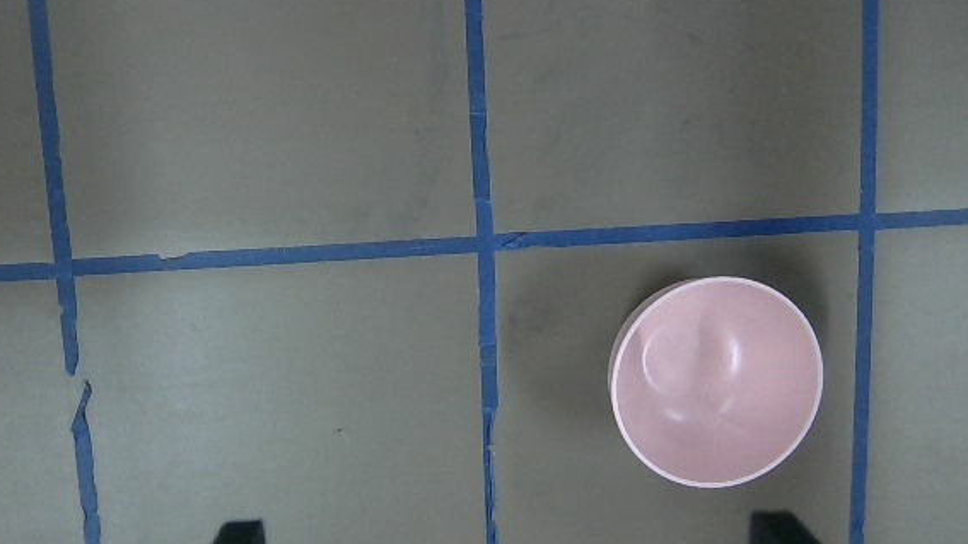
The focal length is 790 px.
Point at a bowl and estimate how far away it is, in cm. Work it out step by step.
Position in the image: (716, 358)
Edges: (716, 277), (716, 486)
Span in pixels = 486 - 277 = 209 px
Real span ≈ 11.9 cm
Depth = focal length * real span / span in pixels = 790 * 11.9 / 209 = 45.0 cm
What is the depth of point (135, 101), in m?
0.441
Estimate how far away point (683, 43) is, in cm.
45.9
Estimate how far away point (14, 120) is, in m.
0.438
